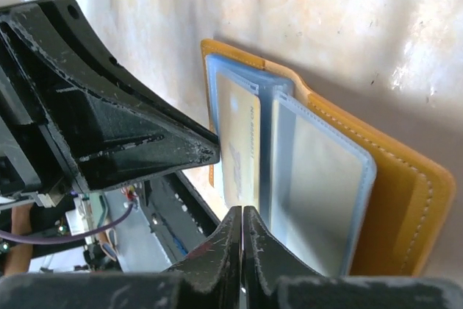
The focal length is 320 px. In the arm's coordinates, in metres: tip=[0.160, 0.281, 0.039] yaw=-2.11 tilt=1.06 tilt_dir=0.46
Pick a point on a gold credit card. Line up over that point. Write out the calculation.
Gold credit card: at (239, 103)
Where the gripper would land: (289, 197)
Offset right in the image ~ -0.016 m
Offset up in the image ~ 0.048 m
Image right, in the arm's axes = (cos(yaw), sin(yaw)) = (cos(-2.11), sin(-2.11)) = (-0.513, -0.858)
Image up, in the arm's axes = (-sin(yaw), cos(yaw)) = (0.858, -0.513)
Move = offset right * image right + offset up * image up = -0.016 * (-0.513, -0.858) + 0.048 * (0.858, -0.513) = (0.049, -0.011) m
Target = tip + move = (0.160, 0.281) + (0.049, -0.011) = (0.209, 0.270) m
Length of the move = sqrt(0.049**2 + (-0.011)**2) = 0.050 m
Already lined up (within 0.02 m)? 0.050 >= 0.02, so no
